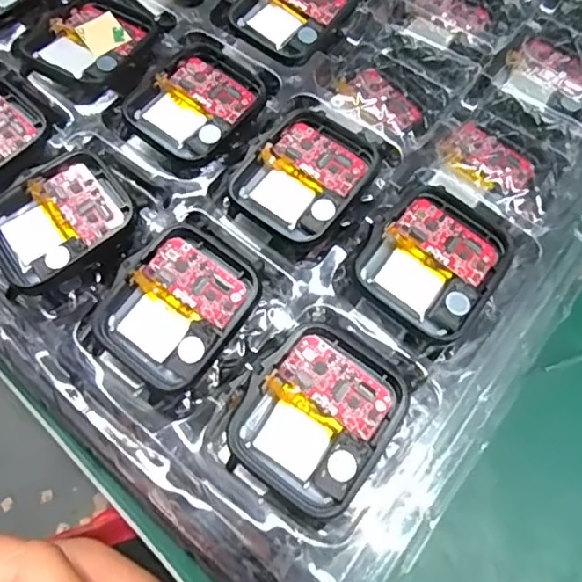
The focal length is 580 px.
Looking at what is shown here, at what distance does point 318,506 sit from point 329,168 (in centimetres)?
9.9

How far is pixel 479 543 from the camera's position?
226 millimetres

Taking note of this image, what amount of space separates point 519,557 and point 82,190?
0.200 metres

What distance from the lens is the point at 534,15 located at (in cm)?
21.3

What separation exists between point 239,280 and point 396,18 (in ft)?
0.407

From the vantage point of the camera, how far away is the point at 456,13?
217 mm

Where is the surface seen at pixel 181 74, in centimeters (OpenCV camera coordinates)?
(-3.9, -7.8, 19.9)

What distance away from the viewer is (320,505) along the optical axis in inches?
6.24

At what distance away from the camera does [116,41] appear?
207 mm

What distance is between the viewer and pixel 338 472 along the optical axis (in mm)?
156

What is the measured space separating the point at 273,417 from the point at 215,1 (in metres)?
0.154

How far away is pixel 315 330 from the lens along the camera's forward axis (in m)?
0.167

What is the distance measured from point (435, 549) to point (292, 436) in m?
0.099

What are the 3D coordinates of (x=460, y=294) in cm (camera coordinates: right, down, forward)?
(4.9, 0.0, 17.2)

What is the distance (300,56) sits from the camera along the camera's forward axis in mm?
202

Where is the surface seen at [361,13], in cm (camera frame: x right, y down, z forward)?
(2.7, -10.6, 21.1)

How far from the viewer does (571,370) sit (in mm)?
241

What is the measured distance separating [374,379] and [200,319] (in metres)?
0.052
